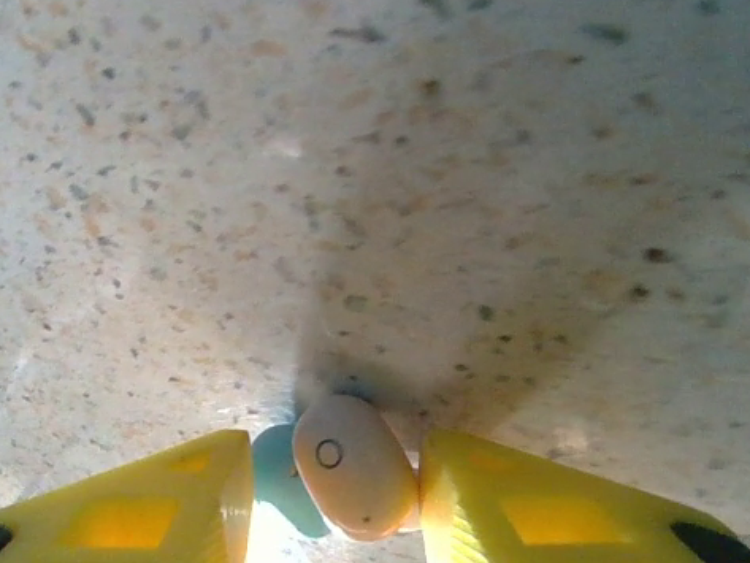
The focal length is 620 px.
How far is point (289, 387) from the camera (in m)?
0.105
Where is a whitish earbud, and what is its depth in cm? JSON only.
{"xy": [352, 462], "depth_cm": 9.0}
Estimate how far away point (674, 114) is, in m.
0.055
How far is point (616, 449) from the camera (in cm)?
8.4
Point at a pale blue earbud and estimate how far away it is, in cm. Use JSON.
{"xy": [276, 474], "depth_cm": 10.3}
